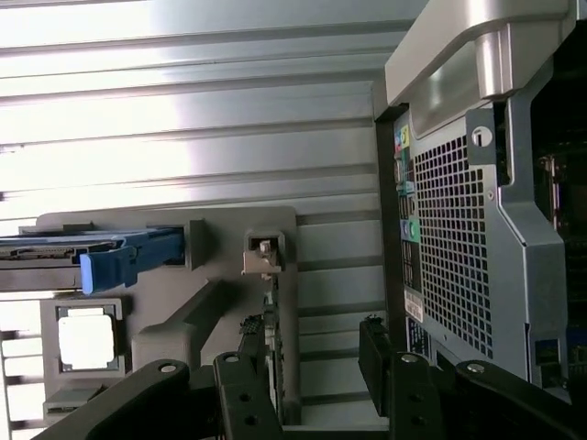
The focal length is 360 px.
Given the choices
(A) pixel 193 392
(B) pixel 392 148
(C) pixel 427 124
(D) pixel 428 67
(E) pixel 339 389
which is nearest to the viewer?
(A) pixel 193 392

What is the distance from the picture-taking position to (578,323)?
0.294m

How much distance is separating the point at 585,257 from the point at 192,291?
0.326 metres

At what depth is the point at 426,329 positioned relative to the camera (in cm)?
25.5

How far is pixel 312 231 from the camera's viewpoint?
1.018 ft

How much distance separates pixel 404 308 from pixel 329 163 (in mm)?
136

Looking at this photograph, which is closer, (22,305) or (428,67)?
(428,67)

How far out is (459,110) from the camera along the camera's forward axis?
0.610ft

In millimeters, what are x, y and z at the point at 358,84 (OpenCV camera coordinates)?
(56, -119, 306)

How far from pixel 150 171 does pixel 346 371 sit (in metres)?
0.242

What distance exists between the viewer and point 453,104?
192mm

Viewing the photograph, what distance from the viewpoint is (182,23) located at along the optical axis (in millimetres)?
303

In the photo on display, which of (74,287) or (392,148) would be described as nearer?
(74,287)

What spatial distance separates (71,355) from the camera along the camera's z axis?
28.9 cm

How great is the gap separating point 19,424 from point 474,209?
401mm

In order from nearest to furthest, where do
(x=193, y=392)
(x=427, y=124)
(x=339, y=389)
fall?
(x=193, y=392) → (x=427, y=124) → (x=339, y=389)

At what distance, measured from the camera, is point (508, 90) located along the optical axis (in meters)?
0.145

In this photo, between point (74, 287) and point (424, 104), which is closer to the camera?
point (74, 287)

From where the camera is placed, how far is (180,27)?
0.303 metres

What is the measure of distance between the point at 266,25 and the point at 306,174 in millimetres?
131

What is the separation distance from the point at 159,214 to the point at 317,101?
0.164m

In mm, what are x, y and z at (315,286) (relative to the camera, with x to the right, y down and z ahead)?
(20, 53, 312)

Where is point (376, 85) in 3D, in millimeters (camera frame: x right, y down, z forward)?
(65, -108, 280)
